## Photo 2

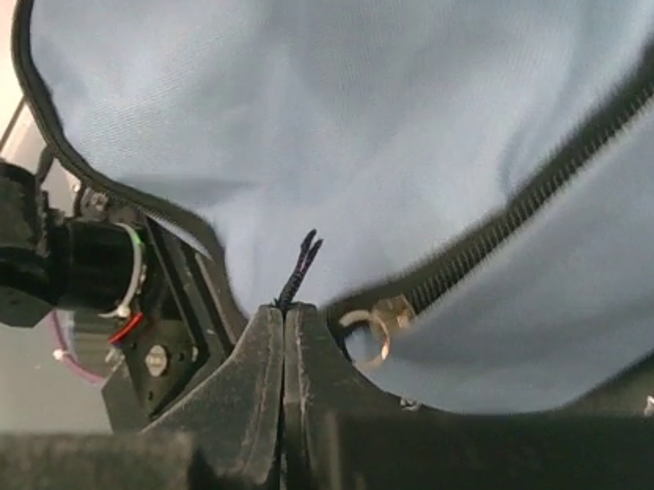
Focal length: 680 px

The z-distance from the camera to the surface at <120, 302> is 0.44 m.
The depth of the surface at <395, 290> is 0.17 m.
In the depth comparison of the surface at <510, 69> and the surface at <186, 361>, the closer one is the surface at <510, 69>.
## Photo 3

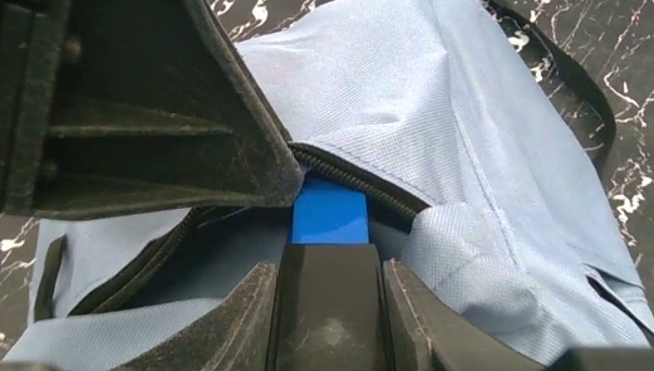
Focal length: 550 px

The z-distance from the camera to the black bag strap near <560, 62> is 0.44 m.
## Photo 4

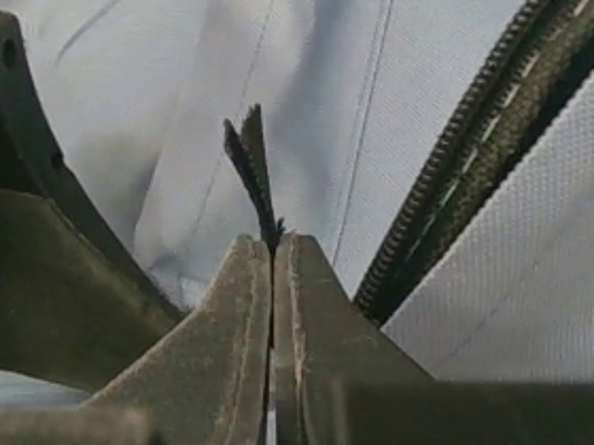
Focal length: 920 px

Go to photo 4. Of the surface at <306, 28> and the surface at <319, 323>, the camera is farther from the surface at <306, 28>.
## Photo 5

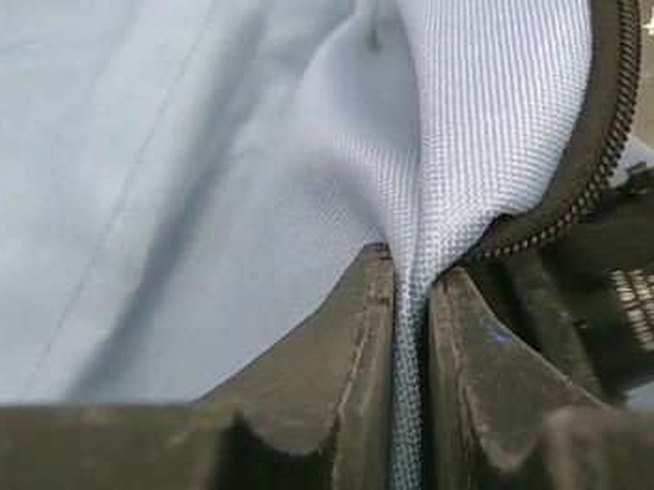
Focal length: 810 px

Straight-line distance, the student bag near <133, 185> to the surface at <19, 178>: 0.05 m.
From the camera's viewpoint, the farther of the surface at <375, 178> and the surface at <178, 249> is the surface at <178, 249>.
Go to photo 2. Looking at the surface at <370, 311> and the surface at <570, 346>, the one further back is the surface at <570, 346>.
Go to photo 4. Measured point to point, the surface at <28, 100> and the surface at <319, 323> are 0.14 m apart.
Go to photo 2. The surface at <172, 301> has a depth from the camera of 0.43 m.
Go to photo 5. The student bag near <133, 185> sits 0.29 m from the camera.
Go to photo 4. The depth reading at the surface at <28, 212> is 0.23 m.
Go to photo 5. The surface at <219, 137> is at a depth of 0.29 m.
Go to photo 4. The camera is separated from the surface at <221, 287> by 0.12 m.
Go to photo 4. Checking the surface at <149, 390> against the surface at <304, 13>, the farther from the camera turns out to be the surface at <304, 13>.
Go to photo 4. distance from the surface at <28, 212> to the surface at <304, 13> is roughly 0.12 m
